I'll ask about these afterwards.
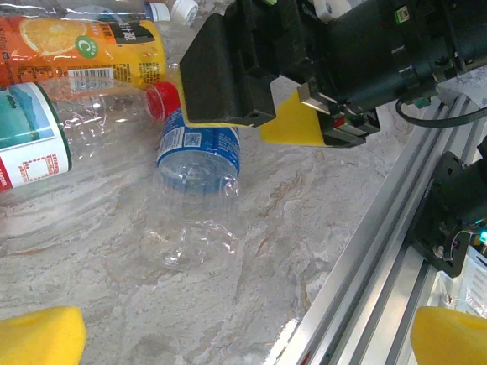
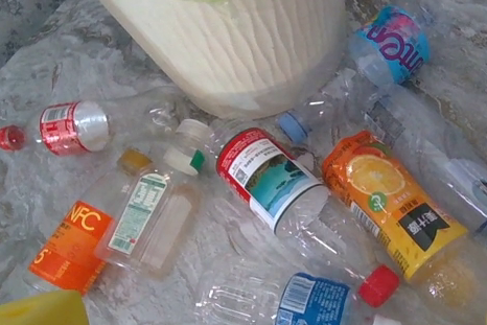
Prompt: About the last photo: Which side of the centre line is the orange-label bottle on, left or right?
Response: right

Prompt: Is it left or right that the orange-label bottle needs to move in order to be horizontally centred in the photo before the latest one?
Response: right

